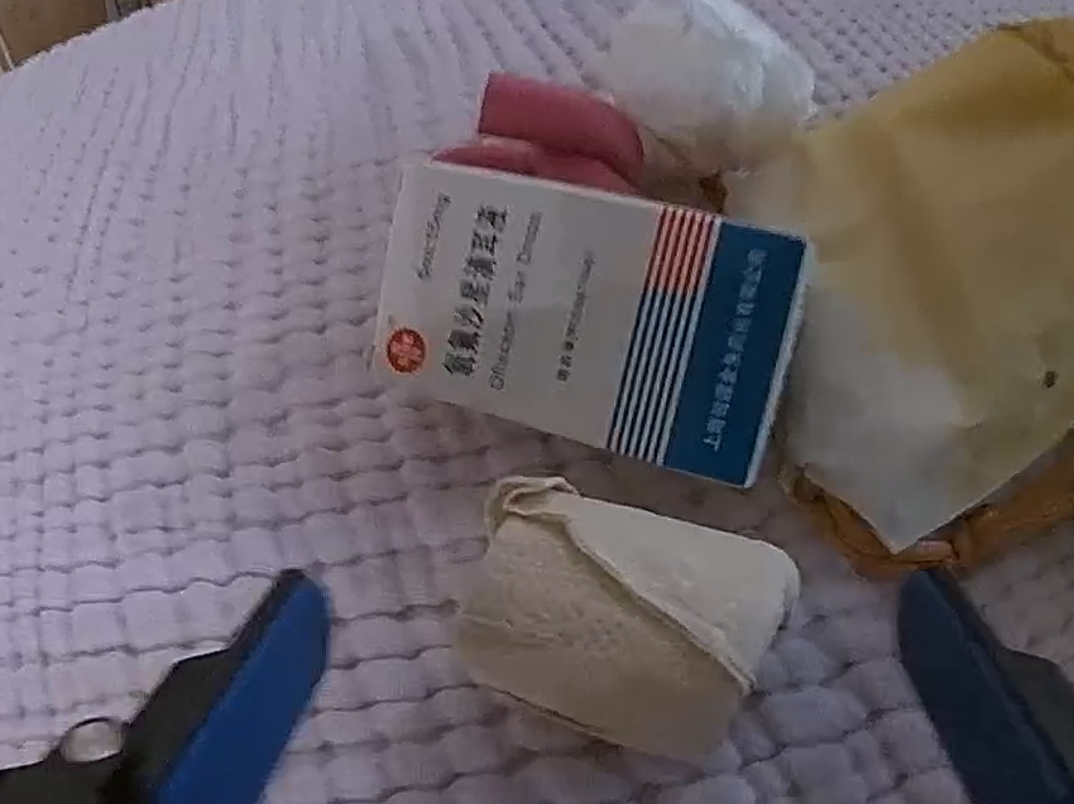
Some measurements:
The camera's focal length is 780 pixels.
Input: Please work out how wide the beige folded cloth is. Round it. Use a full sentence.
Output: The beige folded cloth is roughly 0.04 meters across.
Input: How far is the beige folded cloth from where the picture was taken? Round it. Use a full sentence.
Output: The camera sees the beige folded cloth at a depth of 0.10 meters.
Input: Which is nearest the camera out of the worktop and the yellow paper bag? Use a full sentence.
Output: Checking the worktop against the yellow paper bag, the one with less depth is the yellow paper bag.
